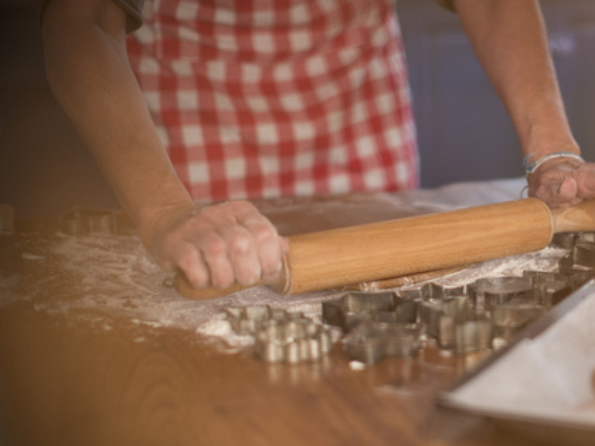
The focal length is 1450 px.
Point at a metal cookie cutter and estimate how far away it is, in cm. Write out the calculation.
Location: (282, 334)
Opposite edges: (227, 317), (330, 347)
Apparent size = √((330 - 227)² + (347 - 317)²) = 107 px
True size ≈ 8.6 cm
Depth = focal length · true size / apparent size = 1450 · 8.6 / 107 = 116.5 cm
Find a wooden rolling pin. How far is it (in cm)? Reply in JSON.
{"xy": [422, 245], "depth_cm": 129.5}
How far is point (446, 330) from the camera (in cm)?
115.7
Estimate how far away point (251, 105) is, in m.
1.782
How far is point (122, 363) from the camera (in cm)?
114.7
